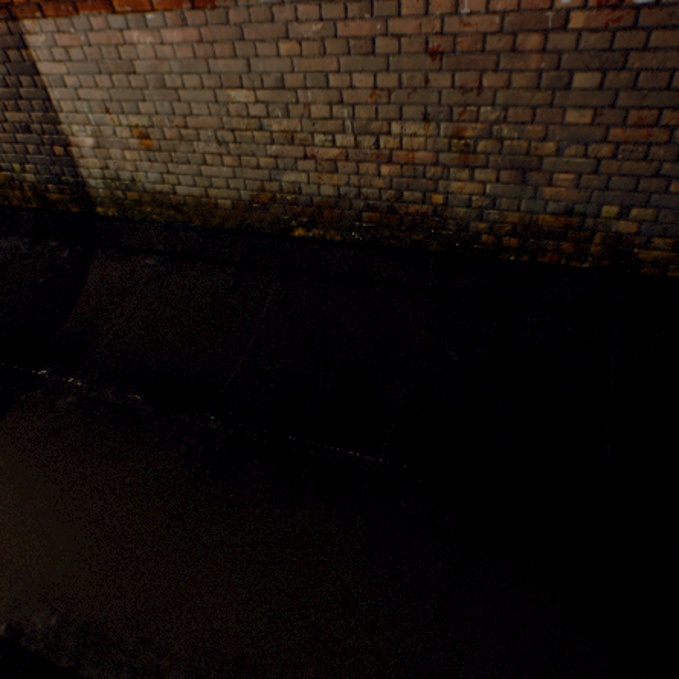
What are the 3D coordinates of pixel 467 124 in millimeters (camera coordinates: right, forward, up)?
(776, 2943, 1304)

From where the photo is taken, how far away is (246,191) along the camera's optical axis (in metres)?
3.84

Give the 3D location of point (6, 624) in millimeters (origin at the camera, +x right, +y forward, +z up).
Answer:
(-1732, 2558, -1485)

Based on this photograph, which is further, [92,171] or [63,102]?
[92,171]

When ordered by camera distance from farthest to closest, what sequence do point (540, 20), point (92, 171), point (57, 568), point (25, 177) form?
point (25, 177), point (92, 171), point (57, 568), point (540, 20)

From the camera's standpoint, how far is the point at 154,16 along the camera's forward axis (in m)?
3.17

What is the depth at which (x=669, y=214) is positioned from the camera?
2.88 meters

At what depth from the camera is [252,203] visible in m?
3.90

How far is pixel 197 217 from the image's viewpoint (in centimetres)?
420

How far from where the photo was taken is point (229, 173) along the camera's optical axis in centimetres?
378

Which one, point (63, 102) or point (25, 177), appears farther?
point (25, 177)

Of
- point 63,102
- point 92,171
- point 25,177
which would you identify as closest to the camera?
point 63,102

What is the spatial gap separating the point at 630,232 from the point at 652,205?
20 centimetres

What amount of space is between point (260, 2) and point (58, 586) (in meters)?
3.53

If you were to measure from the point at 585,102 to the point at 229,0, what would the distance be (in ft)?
7.12

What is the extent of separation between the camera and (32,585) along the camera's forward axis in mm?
2706

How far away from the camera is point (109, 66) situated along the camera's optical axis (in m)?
3.54

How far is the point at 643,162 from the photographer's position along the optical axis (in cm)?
275

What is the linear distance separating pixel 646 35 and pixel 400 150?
1.39 m

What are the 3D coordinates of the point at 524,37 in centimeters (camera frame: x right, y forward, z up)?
(97, 256, 159)

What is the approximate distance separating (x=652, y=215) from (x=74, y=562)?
12.9 ft

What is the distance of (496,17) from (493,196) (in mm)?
998

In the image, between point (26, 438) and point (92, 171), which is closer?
point (26, 438)
